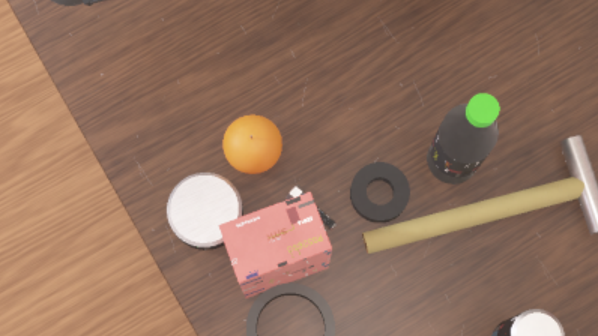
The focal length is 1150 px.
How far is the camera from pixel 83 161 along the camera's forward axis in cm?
199.5

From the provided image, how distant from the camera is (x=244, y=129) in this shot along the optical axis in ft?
4.224

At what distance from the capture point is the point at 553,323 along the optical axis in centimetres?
117.2

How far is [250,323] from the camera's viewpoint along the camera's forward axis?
1.280m

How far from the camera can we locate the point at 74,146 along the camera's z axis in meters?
2.000

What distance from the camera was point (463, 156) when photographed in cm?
120.0

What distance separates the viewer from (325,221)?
1.315m

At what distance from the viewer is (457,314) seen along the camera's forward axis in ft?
4.287

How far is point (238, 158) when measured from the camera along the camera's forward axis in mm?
1289
